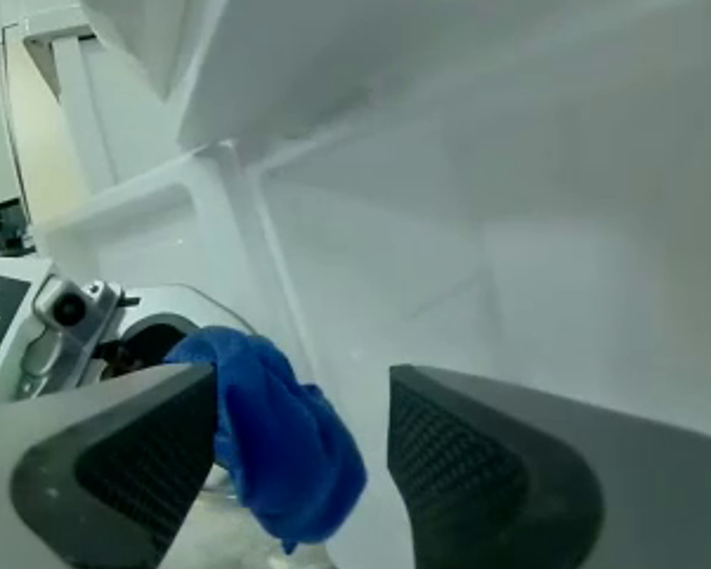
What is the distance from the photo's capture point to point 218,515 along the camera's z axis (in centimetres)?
39.1

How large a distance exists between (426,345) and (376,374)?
4.6cm

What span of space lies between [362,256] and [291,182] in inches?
2.88

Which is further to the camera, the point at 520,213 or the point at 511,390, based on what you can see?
the point at 520,213

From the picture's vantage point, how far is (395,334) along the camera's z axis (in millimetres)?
278

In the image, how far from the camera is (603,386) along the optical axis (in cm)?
26.0

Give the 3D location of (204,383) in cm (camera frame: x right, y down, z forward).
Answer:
(-3.9, 2.7, 9.0)

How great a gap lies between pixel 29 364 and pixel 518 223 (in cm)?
32.4

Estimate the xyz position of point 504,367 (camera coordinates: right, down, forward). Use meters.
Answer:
(0.133, 0.076, 0.323)

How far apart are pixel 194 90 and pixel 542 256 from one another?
25.4cm

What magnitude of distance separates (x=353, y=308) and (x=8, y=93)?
103.11 inches

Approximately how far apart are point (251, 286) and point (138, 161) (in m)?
0.51

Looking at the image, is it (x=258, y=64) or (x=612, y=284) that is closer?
(x=258, y=64)

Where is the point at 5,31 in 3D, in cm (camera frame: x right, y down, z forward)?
(-219.7, -149.7, 121.0)

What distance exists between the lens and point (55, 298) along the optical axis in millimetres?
150

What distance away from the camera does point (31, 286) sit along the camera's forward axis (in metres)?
0.15

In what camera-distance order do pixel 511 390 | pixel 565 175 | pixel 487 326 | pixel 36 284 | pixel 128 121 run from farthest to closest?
pixel 128 121, pixel 487 326, pixel 565 175, pixel 36 284, pixel 511 390

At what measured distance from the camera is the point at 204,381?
9.0 centimetres

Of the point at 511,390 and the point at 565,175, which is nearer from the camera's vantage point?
the point at 511,390

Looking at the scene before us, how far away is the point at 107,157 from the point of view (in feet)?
1.71

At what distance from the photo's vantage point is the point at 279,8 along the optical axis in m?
0.06

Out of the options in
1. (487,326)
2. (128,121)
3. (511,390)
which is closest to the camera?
(511,390)

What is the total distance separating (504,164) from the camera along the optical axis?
0.24 metres
